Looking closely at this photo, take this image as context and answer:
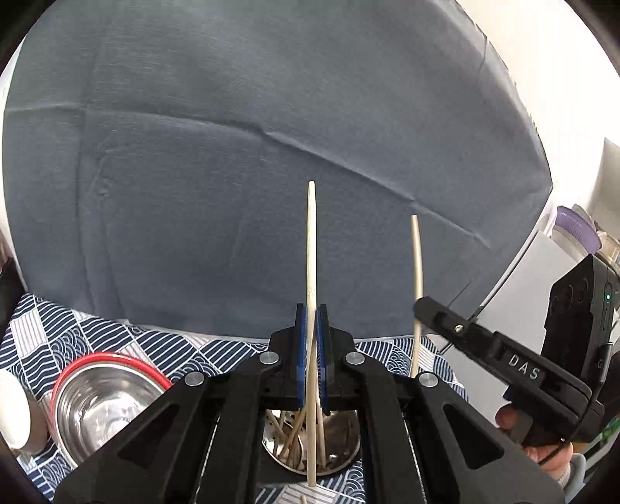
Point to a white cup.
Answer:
[12, 415]

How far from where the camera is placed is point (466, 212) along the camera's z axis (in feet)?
1.12

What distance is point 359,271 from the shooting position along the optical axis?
0.35m

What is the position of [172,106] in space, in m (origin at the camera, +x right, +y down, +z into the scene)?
(-0.119, -0.128, 0.154)

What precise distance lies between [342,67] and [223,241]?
221 mm

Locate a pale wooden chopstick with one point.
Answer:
(311,248)

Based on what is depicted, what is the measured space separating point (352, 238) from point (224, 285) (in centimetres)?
17.8

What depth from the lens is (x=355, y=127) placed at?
0.22m

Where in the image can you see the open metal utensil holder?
(341, 446)

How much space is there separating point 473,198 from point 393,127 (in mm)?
216

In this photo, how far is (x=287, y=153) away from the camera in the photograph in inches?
8.48

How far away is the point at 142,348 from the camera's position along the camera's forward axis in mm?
272

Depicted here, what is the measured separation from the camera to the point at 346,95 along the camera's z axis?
7.61 inches

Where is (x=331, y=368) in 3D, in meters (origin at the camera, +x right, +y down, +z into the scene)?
(0.008, 0.038, 0.072)

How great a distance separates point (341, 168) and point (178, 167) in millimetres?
166

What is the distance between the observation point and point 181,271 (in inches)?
10.33

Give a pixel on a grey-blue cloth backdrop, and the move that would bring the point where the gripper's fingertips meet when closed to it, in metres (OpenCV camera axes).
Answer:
[271,136], offset (-0.034, -0.142, 0.070)

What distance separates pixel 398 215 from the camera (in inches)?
11.89

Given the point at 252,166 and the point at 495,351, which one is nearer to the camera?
the point at 495,351

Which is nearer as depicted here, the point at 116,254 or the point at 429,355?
the point at 116,254

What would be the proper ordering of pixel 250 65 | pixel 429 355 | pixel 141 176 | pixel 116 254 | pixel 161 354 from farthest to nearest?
pixel 429 355 > pixel 161 354 > pixel 116 254 > pixel 141 176 > pixel 250 65
